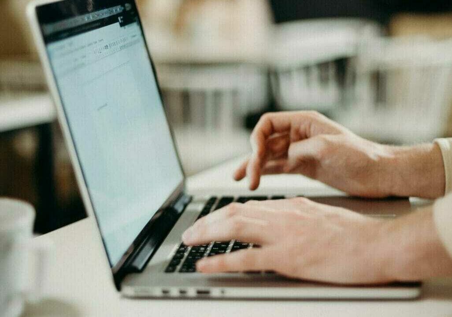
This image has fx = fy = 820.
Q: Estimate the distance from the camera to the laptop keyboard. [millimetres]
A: 779 millimeters
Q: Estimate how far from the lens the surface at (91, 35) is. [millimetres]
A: 775 millimeters
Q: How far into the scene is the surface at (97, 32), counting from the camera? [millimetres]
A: 789 millimeters
